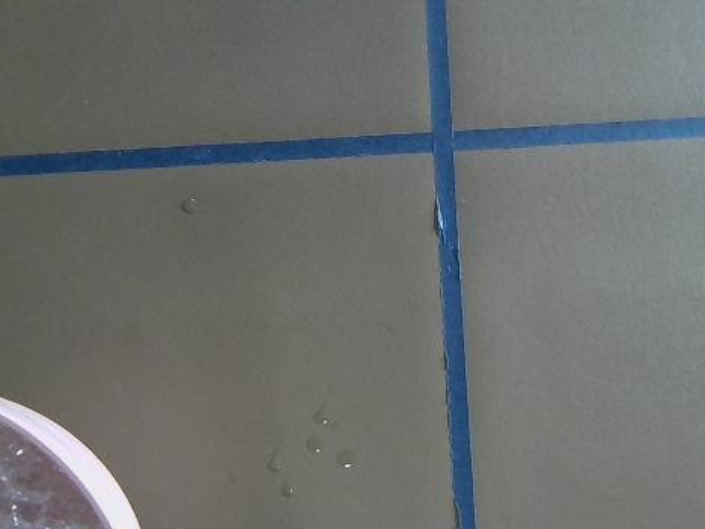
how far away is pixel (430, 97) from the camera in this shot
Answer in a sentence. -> Looking through the camera, pixel (430, 97) is about 35.5 cm away.
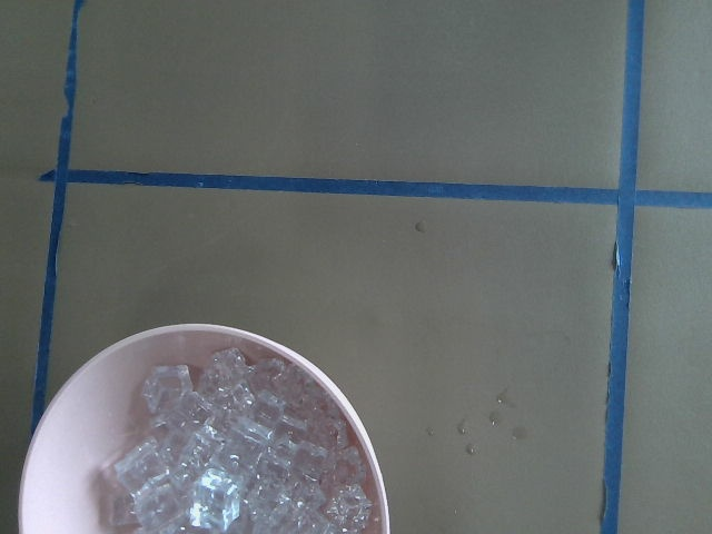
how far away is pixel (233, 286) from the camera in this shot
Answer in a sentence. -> Looking through the camera, pixel (233, 286) is about 36.8 cm away.
